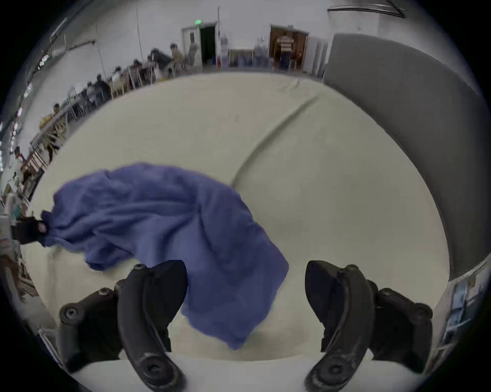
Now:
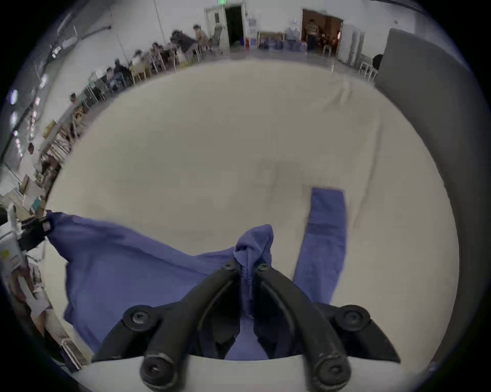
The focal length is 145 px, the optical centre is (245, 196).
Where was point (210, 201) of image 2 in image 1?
[201, 119]
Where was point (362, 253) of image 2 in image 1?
[297, 133]
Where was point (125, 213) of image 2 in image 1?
[139, 136]
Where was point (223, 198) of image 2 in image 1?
[208, 117]
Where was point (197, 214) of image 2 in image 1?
[193, 123]
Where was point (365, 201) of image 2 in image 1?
[295, 117]
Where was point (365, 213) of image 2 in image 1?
[295, 121]
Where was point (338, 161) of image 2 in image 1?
[275, 104]
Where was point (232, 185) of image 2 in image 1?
[213, 113]
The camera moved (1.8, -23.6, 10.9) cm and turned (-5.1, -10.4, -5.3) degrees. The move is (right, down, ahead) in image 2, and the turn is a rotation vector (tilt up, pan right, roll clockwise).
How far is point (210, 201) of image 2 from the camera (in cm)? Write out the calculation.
Same point in image 1: (201, 119)
Lens distortion: too large to triangulate
Depth ≈ 20.5 cm
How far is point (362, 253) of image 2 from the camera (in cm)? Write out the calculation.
Same point in image 1: (297, 133)
Lens distortion: too large to triangulate
Depth ≈ 15.2 cm
